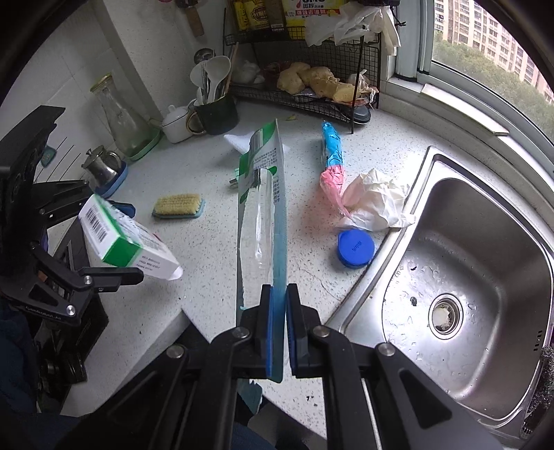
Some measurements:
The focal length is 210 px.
How far does the spot at pixel (360, 332) lie from the point of view of this shot? (Unit: centimetres) Tell me briefly.
Roughly 20.7 centimeters.

Using depth, how far is the spot at pixel (398, 154) from the spot at pixel (228, 110)? (Unit: centimetres) Tell me briefly.
That's roughly 35.7 centimeters.

How far off is the empty blister pack at (263, 208) from the spot at pixel (138, 135)? (Unit: centimetres) Tell me briefly.
The distance is about 52.3 centimeters.

Checking: how far is the spot at pixel (138, 135) from my camera right now? (Unit: centimetres) Tell me briefly.
It's roughly 42.2 centimeters from the lens.

How far does the spot at pixel (398, 154) lie from the point of view of this shot? (Unit: centimetres) Tell me briefly.
Estimated at 32.1 centimeters.

